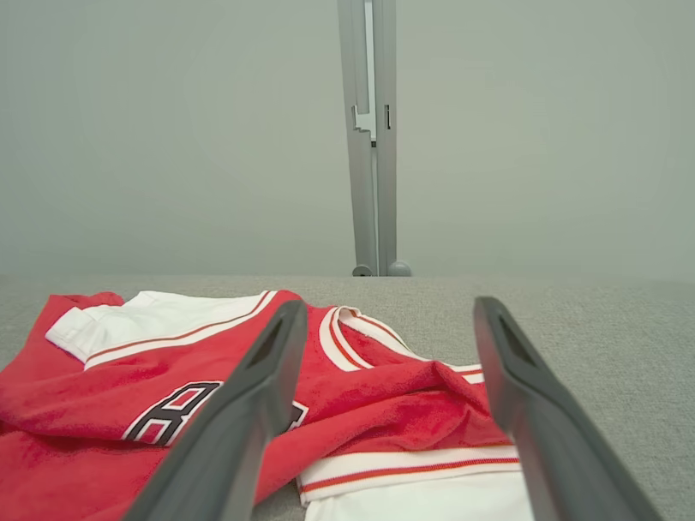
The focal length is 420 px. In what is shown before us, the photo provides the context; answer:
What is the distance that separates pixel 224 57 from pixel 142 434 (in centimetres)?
57.4

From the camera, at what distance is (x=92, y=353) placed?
0.294 metres

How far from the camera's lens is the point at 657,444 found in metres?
0.227

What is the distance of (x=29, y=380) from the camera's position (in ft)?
0.867

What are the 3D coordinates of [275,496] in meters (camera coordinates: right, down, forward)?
(-0.037, 0.122, 0.214)

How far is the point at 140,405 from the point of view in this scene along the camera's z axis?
239 mm

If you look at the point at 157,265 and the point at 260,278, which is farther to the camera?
the point at 157,265

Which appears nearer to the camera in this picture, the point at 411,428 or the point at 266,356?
the point at 266,356

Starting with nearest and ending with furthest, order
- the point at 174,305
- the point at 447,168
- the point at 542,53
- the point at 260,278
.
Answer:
the point at 174,305
the point at 260,278
the point at 542,53
the point at 447,168

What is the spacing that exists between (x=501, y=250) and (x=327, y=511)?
1.946 feet

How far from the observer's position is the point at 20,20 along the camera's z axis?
26.08 inches

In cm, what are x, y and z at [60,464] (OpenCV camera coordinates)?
(-15.5, 11.1, 22.9)

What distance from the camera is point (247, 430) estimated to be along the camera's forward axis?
7.3 cm

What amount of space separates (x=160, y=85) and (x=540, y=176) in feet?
1.980

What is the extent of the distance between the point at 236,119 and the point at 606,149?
1.857 ft

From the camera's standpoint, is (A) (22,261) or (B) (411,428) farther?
(A) (22,261)

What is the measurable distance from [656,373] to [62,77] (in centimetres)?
86.7

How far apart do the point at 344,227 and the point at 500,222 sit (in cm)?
26.1

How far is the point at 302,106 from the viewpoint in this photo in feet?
2.148

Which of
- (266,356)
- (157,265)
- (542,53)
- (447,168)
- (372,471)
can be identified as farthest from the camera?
(157,265)

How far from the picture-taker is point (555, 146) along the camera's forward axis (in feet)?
2.040

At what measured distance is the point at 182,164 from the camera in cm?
72.3

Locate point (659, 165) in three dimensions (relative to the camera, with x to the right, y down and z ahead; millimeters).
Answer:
(470, -143, 606)
